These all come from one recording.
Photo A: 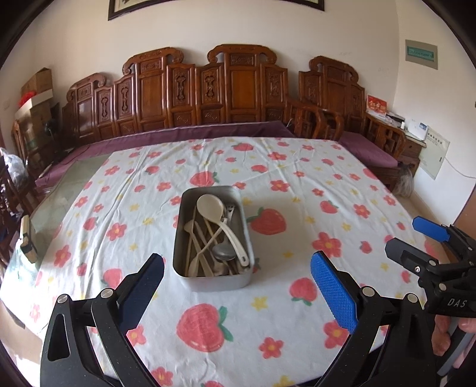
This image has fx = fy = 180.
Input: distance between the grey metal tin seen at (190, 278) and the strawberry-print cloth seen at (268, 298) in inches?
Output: 5.0 inches.
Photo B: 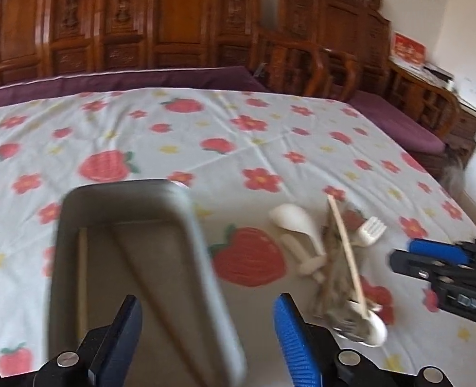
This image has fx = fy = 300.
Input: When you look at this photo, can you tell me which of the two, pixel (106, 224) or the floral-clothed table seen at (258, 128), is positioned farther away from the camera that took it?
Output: The floral-clothed table seen at (258, 128).
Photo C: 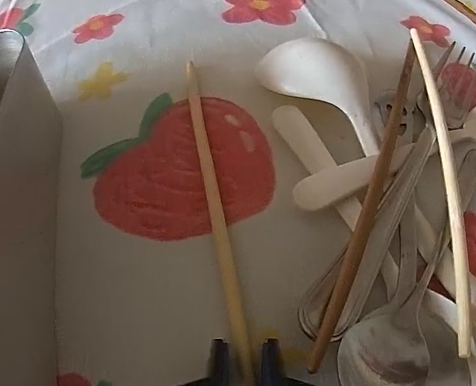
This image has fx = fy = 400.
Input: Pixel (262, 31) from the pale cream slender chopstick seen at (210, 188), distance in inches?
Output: 4.6 inches.
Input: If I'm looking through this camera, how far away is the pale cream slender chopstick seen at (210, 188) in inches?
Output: 6.3 inches.
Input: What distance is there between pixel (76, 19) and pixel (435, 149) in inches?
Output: 9.7 inches.
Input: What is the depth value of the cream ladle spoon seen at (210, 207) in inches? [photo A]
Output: 14.8 inches.
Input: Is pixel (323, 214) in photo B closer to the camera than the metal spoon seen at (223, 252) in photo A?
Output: No.
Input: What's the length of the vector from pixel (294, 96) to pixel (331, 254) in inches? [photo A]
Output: 54.4 inches.
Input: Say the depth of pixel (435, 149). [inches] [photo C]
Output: 6.4 inches.
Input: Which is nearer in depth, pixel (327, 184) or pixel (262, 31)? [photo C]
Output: Pixel (327, 184).
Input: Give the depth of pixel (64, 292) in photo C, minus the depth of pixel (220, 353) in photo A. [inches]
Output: -2.1 inches.
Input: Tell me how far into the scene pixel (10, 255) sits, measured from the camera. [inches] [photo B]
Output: 9.3 inches.
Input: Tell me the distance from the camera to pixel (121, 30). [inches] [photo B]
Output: 41.2 inches.
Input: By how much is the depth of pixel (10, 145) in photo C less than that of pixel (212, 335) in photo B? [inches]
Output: 3.9 inches.
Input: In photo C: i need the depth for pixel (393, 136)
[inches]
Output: 6.2 inches.
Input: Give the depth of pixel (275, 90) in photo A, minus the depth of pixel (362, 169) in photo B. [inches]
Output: 27.2 inches.
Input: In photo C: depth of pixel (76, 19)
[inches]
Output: 10.0 inches.
